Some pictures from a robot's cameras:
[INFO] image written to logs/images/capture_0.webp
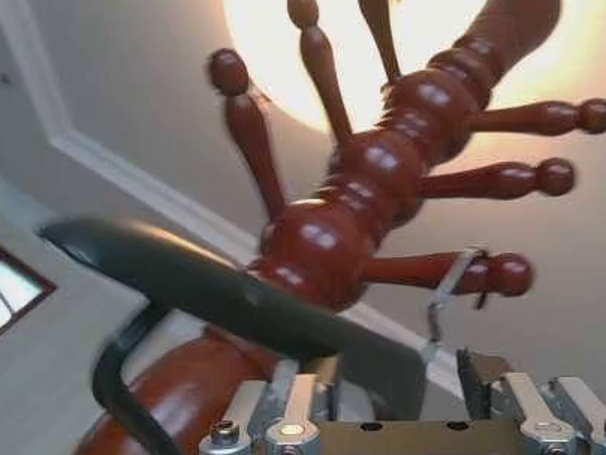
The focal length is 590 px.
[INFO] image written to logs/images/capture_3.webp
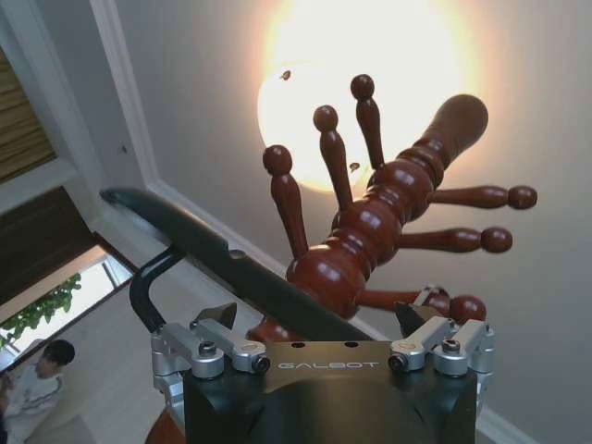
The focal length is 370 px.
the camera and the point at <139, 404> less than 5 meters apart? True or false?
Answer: true
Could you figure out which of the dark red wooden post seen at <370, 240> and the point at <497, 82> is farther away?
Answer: The point at <497, 82> is the more distant one.
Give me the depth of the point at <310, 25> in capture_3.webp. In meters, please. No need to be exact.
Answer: Around 1.4 meters.
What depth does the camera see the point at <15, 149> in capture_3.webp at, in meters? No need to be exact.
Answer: Estimated at 3.8 meters.
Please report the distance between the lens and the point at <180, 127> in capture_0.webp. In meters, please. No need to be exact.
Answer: 2.9 meters.
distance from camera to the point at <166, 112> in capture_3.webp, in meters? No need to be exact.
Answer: Around 2.8 meters.
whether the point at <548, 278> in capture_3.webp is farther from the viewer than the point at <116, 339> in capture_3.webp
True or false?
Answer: false
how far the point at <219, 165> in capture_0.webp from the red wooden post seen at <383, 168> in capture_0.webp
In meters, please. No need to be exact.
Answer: About 2.5 meters.
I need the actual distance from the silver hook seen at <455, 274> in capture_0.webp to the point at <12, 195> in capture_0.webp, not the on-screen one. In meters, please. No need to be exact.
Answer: They're about 4.8 meters apart.
